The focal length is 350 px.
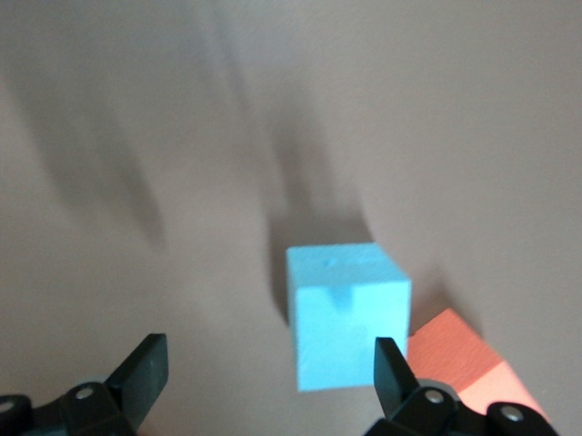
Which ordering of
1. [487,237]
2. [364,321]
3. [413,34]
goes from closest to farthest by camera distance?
[364,321] < [413,34] < [487,237]

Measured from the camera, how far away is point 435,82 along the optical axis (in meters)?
0.209

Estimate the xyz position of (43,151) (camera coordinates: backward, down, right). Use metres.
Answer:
(-0.197, -0.040, -0.141)

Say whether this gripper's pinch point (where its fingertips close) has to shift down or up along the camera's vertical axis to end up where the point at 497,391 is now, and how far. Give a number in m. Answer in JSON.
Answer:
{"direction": "down", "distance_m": 0.036}

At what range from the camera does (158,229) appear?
0.706 feet

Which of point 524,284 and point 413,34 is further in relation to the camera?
point 524,284

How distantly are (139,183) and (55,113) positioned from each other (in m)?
0.057

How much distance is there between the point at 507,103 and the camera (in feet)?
0.713

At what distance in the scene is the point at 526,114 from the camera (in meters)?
0.220

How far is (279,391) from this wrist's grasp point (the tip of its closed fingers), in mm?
110

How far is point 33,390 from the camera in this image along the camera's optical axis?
235 millimetres

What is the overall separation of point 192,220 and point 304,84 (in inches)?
4.11

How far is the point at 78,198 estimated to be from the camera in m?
0.205

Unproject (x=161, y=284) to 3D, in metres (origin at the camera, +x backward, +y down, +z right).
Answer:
(-0.225, 0.040, -0.085)

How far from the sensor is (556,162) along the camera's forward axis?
231 millimetres

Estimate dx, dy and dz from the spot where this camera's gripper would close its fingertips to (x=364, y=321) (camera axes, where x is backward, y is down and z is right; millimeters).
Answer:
(-15, -12, 46)

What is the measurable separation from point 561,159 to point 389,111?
0.406 ft

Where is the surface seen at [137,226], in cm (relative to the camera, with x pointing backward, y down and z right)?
(-21.3, 0.3, -9.5)

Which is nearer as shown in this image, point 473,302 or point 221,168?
point 221,168

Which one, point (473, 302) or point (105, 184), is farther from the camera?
point (473, 302)

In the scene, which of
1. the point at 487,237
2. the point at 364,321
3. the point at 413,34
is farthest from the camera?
the point at 487,237

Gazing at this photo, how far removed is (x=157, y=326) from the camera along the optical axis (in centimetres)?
23.2

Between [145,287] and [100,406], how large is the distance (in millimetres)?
134

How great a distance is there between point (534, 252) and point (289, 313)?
0.584 feet

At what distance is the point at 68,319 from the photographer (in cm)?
22.5

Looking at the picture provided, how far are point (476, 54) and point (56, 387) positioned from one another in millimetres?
344

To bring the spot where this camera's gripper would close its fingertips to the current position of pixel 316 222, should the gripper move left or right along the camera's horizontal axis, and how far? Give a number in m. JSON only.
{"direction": "right", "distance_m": 0.025}
